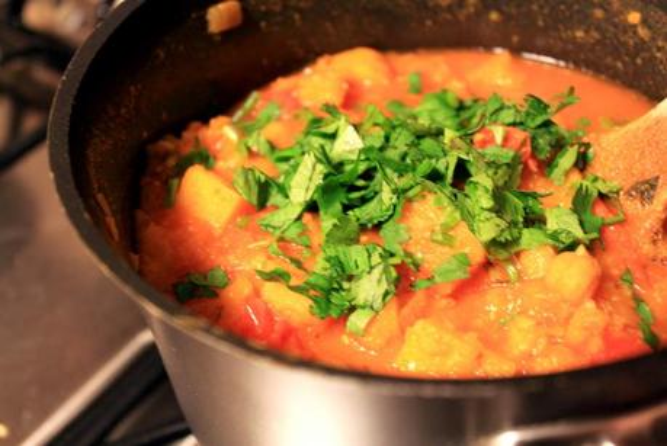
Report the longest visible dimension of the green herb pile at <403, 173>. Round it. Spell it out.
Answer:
Twelve centimetres
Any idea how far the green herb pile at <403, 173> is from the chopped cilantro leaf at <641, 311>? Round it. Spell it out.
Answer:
Nine centimetres
